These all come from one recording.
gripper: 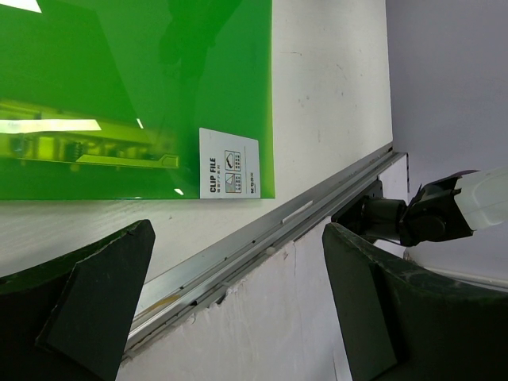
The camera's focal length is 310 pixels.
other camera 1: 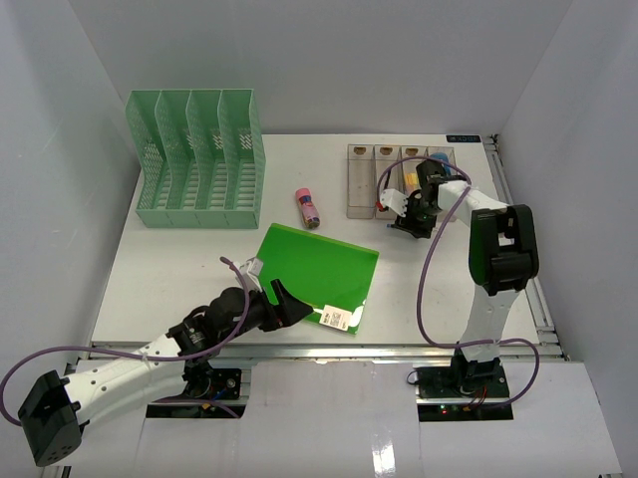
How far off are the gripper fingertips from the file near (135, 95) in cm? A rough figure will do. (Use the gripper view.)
11 centimeters

